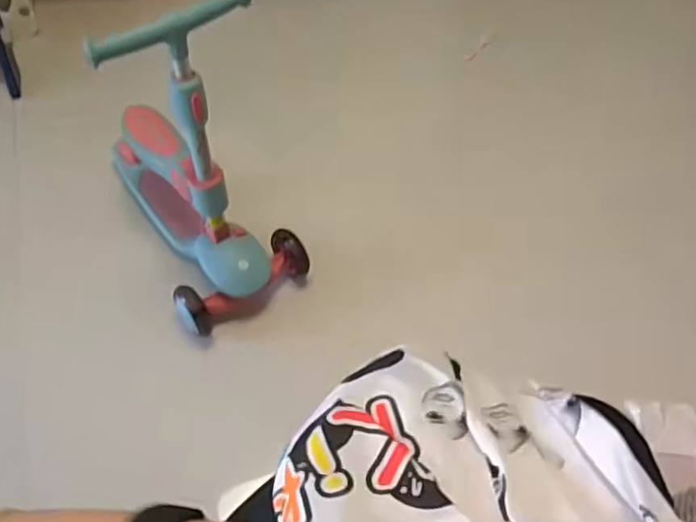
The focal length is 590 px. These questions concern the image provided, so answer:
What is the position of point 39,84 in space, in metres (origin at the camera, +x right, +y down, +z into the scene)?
(-0.863, -0.495, 1.564)

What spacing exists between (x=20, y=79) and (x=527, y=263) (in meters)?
1.35

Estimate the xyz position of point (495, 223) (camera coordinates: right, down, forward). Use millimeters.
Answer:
(283, -74, 1218)

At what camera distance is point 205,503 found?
93.6 centimetres

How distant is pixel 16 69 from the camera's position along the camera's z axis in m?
1.48

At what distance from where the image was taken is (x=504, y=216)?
1.22 m

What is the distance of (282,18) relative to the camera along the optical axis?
1102 mm

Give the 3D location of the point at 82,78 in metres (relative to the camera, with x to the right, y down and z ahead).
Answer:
(-0.650, -0.447, 1.382)

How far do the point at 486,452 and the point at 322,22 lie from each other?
2.944 feet

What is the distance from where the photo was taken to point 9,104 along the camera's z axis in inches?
56.25

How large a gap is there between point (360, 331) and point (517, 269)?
328 millimetres

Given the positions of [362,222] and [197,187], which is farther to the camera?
[362,222]

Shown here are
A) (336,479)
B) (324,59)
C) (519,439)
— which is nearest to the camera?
(336,479)

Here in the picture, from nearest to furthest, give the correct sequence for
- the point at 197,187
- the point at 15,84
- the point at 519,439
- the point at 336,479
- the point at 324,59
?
the point at 336,479 < the point at 519,439 < the point at 197,187 < the point at 324,59 < the point at 15,84

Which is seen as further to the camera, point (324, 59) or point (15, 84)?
point (15, 84)

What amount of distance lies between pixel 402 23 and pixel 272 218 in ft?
1.50

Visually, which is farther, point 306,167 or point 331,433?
point 306,167

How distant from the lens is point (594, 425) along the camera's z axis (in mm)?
500

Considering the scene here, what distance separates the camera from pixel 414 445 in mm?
507

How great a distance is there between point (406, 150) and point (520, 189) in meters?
0.24

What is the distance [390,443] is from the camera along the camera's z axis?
505mm

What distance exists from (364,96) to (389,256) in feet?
1.06

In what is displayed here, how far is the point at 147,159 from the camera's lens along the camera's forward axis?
109.5 cm
